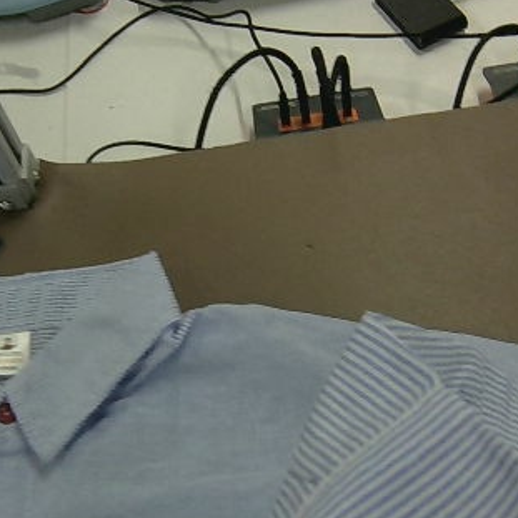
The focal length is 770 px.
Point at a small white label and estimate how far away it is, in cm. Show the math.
Position in the image: (5, 350)
Edges: (4, 333), (4, 375)
Apparent size = 375 - 333 = 42 px
Actual size ~ 2.3 cm
Distance from the camera = focal length * actual size / apparent size = 770 * 2.3 / 42 = 42.2 cm
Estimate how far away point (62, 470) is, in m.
0.37
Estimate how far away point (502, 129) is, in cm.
43.8
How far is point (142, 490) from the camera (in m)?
0.36
